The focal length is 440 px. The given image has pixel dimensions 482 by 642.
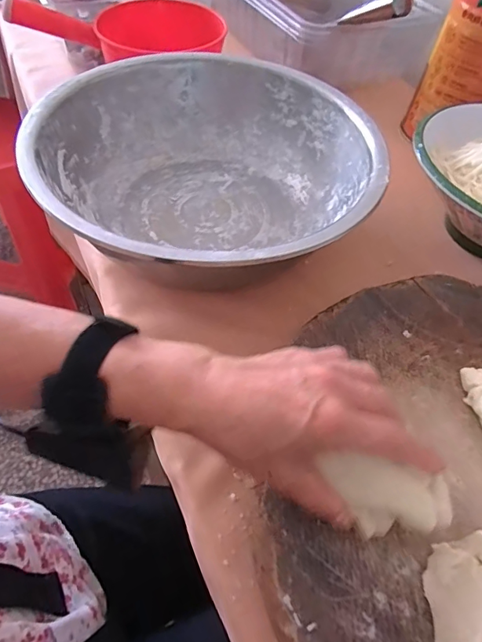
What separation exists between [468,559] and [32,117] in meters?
0.479

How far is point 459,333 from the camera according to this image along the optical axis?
382 mm

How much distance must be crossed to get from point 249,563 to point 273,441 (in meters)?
0.114

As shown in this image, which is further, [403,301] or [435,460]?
[403,301]

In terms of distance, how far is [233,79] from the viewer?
1.727 ft

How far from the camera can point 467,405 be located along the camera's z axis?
0.341 metres

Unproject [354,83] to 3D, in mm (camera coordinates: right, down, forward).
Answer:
(190, -399, 712)

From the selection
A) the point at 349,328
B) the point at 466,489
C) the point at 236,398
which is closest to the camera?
the point at 236,398

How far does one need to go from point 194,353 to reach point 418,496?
0.149 m

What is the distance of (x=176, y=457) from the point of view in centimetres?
34.5

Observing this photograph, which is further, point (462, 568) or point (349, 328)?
point (349, 328)

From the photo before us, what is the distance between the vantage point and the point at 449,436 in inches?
12.93

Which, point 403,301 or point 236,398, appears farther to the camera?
point 403,301

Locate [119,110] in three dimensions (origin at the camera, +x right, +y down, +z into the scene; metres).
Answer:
(-0.146, -0.253, 0.508)

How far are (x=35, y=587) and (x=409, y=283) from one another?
0.381 meters

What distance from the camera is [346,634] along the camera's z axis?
10.14 inches

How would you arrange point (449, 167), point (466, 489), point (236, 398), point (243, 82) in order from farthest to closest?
point (243, 82), point (449, 167), point (466, 489), point (236, 398)

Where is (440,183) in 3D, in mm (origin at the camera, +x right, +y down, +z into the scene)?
(187, -130, 411)

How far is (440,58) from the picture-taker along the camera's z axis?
53.4 centimetres

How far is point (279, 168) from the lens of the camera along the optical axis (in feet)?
1.809

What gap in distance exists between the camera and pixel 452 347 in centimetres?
37.3

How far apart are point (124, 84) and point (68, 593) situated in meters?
0.507

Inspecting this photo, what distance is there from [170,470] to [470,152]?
1.396 ft
